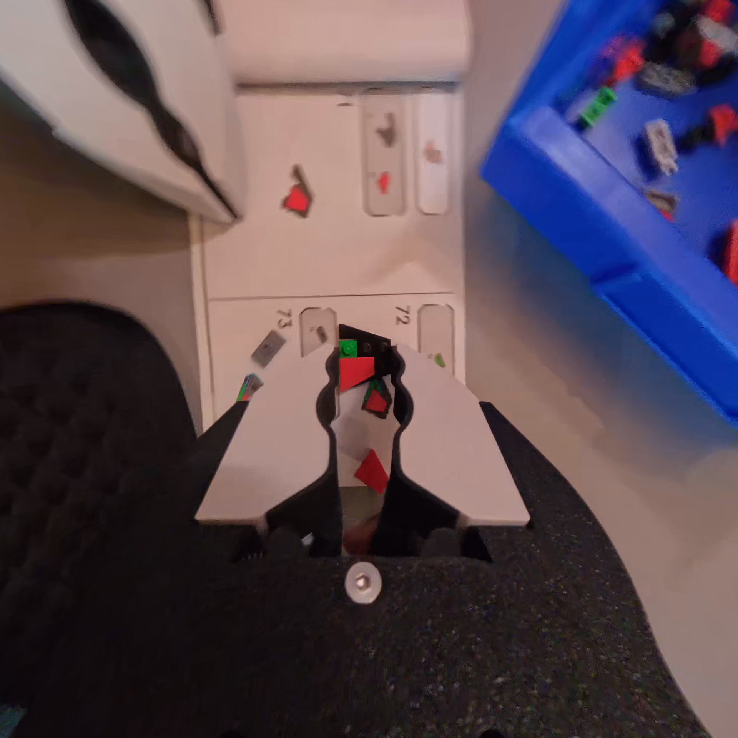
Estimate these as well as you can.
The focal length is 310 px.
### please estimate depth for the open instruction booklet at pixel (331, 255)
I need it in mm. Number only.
145

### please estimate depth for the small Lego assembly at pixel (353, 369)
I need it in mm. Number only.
141

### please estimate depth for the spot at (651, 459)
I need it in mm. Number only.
155

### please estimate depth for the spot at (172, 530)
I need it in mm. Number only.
61

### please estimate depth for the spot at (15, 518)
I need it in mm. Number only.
132

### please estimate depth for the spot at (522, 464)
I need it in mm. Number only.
74

